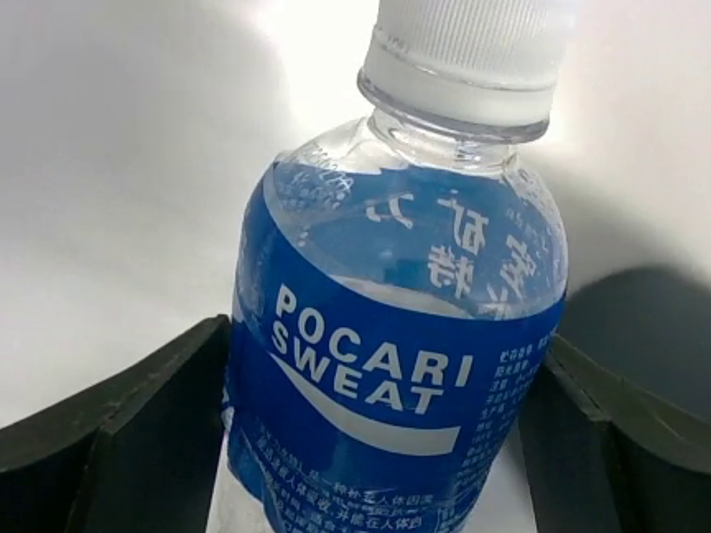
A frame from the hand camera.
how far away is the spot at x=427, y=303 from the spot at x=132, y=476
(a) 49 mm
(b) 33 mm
a
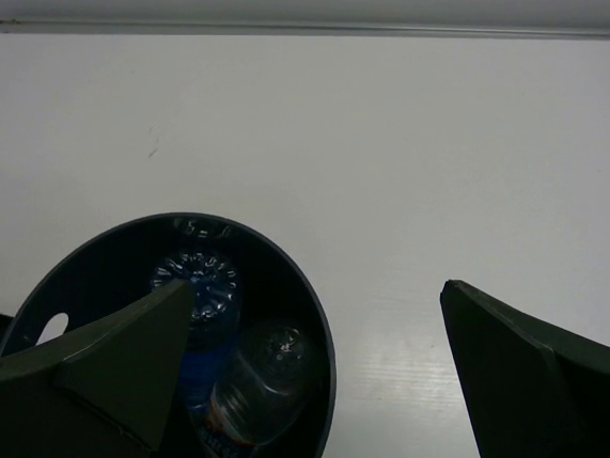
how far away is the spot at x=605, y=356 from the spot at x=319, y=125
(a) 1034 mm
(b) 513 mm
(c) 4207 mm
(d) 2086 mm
b
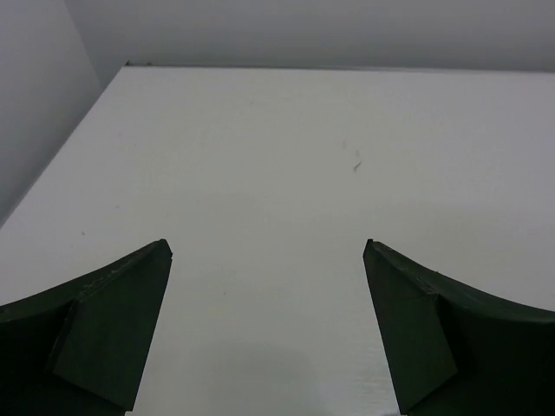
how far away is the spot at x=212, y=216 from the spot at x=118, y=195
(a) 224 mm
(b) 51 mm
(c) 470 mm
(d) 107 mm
d
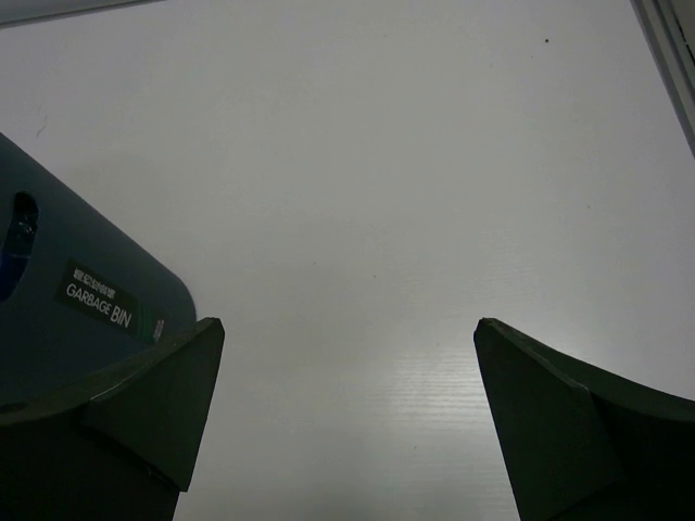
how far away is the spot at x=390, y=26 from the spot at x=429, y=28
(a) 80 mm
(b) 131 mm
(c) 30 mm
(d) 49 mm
d
